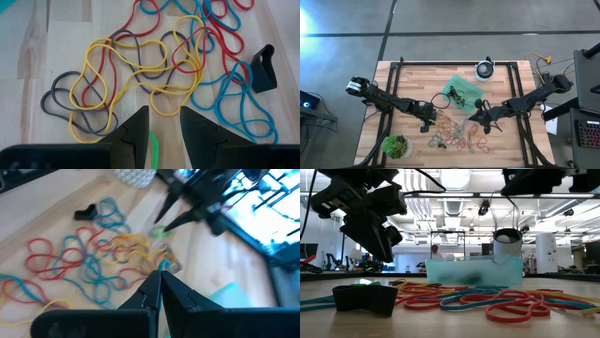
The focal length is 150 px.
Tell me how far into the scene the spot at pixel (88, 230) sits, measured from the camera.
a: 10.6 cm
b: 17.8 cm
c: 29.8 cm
c
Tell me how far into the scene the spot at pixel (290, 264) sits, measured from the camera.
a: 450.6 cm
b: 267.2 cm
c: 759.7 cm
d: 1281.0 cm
b
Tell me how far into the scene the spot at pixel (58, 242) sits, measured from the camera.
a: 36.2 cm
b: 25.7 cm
b
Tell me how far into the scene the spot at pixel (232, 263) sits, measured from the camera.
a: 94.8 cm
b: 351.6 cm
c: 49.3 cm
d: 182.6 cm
c
